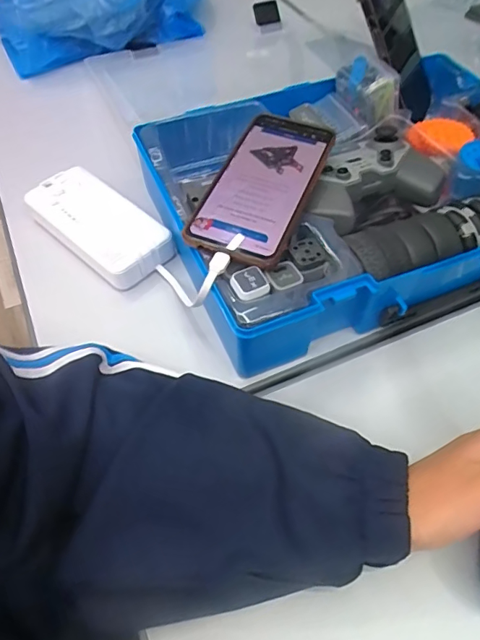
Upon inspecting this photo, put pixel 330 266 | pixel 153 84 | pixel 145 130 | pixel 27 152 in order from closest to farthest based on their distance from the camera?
pixel 330 266 → pixel 145 130 → pixel 153 84 → pixel 27 152

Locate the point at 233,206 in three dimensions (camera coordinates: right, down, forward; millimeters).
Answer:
(-5, -89, 364)

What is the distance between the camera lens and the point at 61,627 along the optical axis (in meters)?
0.354

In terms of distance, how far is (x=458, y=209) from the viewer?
374mm

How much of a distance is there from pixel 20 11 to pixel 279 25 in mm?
346

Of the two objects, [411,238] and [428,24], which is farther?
[428,24]

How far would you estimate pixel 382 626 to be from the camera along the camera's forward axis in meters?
0.270

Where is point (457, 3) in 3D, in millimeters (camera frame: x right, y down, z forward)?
(331, -481, 710)

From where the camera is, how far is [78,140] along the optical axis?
0.765m

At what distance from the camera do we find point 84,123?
2.428 ft

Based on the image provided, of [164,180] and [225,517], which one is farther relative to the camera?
[164,180]

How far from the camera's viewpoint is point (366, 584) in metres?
0.283

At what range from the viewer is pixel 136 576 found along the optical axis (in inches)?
10.19

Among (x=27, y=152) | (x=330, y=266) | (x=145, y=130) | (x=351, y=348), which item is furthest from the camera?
(x=27, y=152)

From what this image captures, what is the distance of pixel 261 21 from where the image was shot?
2.195 feet

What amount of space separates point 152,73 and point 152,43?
3.9 centimetres

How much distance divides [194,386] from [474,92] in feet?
1.355

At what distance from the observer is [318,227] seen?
0.372m

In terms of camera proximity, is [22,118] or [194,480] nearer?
[194,480]

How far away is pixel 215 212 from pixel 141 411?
0.529 ft

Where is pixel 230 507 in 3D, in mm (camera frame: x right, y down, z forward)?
(-6, 106, 265)

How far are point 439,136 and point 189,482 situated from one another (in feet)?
1.277

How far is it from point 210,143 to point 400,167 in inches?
7.37
